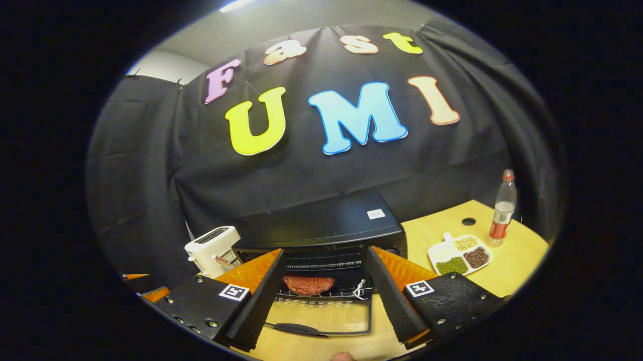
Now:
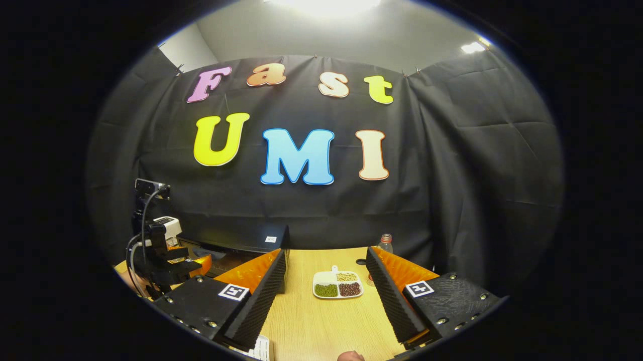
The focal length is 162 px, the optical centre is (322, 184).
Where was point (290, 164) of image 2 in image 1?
[353, 125]
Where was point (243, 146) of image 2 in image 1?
[289, 121]
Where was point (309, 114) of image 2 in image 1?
[350, 72]
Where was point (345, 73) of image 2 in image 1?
[362, 34]
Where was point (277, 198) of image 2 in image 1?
[349, 168]
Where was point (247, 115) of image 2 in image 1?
[282, 88]
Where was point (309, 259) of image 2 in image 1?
[409, 234]
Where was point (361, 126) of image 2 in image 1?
[408, 75]
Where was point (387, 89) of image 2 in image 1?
[409, 42]
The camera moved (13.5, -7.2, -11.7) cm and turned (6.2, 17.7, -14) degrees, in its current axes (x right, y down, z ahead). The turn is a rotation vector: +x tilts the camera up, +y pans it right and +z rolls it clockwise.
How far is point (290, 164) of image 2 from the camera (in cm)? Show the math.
In image 1: (353, 125)
Lens distortion: too large to triangulate
Depth: about 71.3 cm
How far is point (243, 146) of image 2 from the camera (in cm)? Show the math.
In image 1: (289, 121)
Lens distortion: too large to triangulate
Depth: about 68.7 cm
